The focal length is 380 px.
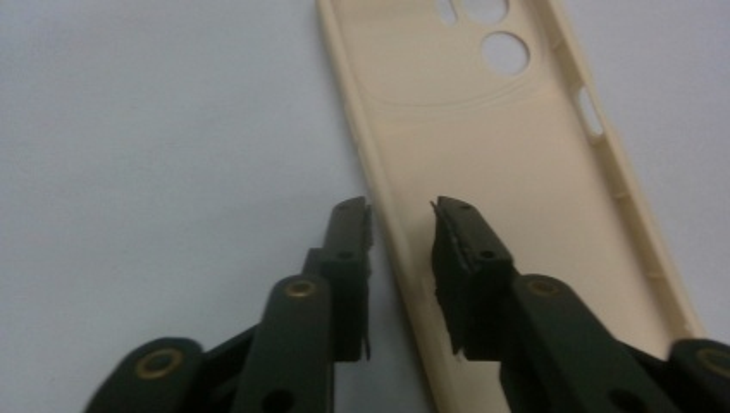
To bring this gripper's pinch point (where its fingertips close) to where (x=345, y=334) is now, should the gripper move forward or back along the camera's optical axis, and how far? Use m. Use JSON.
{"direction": "back", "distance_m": 0.042}

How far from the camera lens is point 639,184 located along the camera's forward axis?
0.130 m

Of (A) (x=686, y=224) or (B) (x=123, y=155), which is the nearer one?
(B) (x=123, y=155)

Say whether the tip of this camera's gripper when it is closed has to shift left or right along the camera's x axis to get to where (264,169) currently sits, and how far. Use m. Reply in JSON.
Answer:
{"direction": "left", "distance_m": 0.041}

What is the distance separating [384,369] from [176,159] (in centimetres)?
8.8

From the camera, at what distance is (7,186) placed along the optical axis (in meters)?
0.105

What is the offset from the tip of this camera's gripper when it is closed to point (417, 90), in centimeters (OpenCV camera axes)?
(0.8, -4.7, 1.2)

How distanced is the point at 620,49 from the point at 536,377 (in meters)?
0.138

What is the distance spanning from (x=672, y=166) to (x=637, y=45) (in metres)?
0.049

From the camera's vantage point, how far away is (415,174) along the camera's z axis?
11.7 centimetres

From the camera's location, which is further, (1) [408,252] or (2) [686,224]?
(2) [686,224]

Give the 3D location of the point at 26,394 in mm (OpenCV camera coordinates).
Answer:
(-87, 48, 96)

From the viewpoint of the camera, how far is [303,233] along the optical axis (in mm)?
113

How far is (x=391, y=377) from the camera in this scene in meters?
0.108

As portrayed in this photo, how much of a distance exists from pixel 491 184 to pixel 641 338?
6.0 centimetres

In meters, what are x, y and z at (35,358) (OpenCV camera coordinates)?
(-0.087, 0.040, 0.097)

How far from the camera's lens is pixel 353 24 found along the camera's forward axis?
0.420ft

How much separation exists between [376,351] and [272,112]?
8.0cm

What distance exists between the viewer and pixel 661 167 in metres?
0.134

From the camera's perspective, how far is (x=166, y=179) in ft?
0.362

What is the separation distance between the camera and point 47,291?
3.97 inches

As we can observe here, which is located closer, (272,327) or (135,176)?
(272,327)

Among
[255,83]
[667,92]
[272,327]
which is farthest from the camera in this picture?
[667,92]

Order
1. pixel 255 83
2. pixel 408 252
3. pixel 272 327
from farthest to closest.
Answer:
pixel 255 83, pixel 408 252, pixel 272 327

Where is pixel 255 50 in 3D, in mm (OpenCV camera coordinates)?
(-36, -51, 122)

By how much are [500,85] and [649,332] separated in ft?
0.292

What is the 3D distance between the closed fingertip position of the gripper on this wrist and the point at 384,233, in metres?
0.015
